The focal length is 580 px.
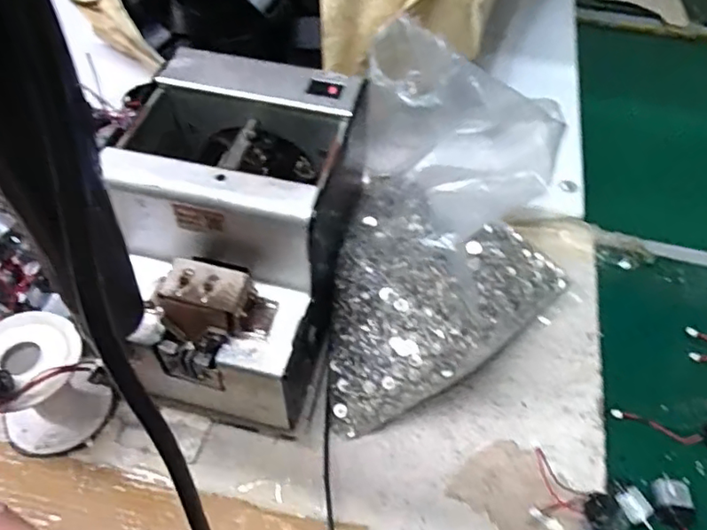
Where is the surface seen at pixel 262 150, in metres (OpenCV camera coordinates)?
(-0.061, -0.076, 0.383)

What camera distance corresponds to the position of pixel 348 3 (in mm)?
428

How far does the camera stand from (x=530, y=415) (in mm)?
381

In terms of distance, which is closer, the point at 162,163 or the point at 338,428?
the point at 162,163

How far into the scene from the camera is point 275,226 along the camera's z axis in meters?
0.305

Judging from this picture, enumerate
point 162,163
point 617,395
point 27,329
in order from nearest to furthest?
point 162,163 → point 27,329 → point 617,395

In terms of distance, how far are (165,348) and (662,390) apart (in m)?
0.328

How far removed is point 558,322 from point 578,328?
15mm

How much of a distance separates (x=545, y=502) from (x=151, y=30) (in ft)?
1.637

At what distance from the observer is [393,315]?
0.349 meters

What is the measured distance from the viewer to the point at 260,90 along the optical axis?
0.342 metres

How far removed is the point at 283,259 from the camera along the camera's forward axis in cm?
32.4

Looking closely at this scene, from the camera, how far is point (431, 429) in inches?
14.70

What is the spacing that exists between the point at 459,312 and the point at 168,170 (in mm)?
189

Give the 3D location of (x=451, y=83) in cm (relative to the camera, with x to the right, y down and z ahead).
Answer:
(5.4, -9.9, 31.7)

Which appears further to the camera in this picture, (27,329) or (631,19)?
(631,19)

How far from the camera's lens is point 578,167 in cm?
50.5

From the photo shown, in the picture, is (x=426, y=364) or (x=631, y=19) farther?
(x=631, y=19)

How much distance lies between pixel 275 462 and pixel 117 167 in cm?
19.8

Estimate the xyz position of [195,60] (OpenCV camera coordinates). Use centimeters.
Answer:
(-9.8, -12.7, 35.8)

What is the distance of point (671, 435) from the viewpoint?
1.236 feet

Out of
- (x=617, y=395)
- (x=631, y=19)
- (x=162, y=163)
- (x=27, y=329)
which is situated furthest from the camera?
(x=631, y=19)

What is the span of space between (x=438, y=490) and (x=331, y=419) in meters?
0.079
